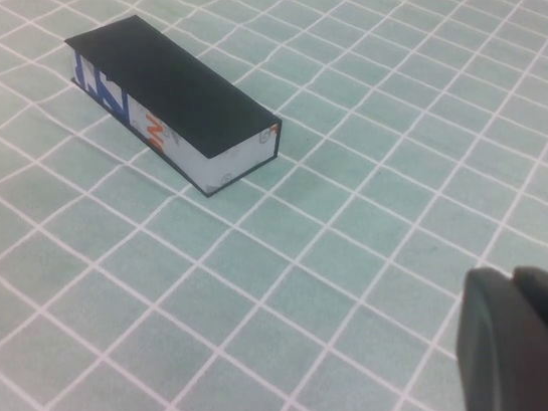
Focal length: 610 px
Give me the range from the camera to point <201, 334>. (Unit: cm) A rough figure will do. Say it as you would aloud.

thirty-five centimetres

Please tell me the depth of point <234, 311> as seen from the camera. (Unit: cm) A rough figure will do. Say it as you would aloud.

thirty-seven centimetres

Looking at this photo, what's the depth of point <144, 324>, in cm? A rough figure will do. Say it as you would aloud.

thirty-six centimetres

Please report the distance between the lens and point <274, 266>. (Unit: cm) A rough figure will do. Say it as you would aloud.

thirty-nine centimetres

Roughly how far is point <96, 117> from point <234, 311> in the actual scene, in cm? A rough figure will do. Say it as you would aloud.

twenty-one centimetres

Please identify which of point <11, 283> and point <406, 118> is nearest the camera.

point <11, 283>

